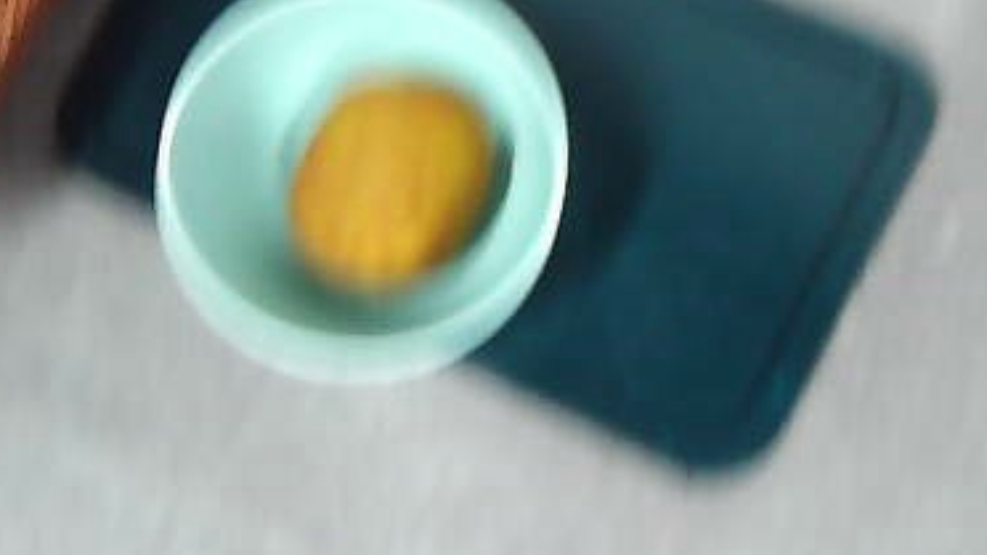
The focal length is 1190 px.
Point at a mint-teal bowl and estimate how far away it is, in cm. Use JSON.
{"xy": [332, 25], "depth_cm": 36.2}
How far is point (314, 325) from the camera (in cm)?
35.5
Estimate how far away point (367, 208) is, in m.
0.355
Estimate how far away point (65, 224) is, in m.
0.409
